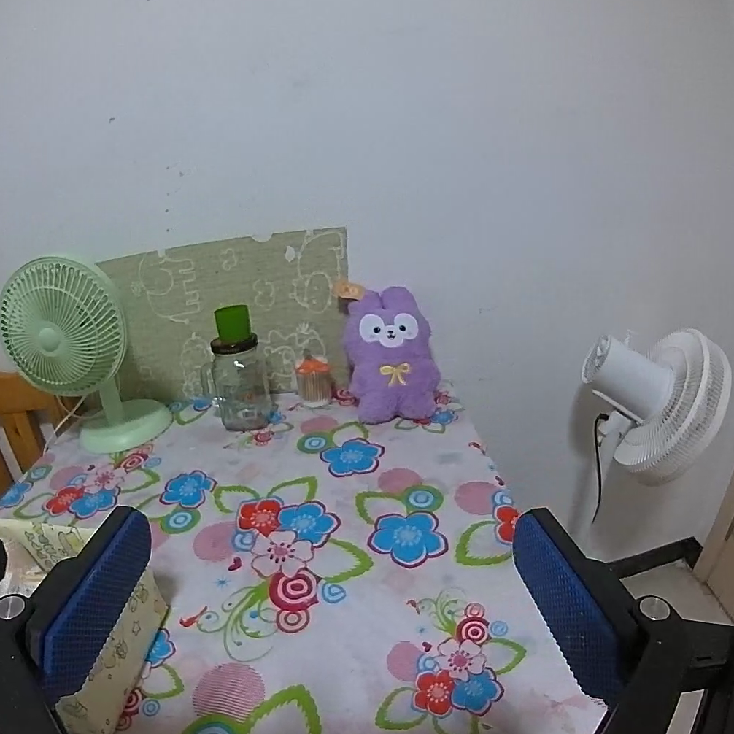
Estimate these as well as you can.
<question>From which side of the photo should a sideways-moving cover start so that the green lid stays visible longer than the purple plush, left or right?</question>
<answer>right</answer>
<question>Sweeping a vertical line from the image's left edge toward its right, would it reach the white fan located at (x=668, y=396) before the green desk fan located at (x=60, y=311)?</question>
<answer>no</answer>
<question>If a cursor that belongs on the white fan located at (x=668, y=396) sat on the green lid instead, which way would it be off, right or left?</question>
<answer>left</answer>
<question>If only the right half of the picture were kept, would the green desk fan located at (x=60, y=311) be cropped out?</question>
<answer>yes</answer>
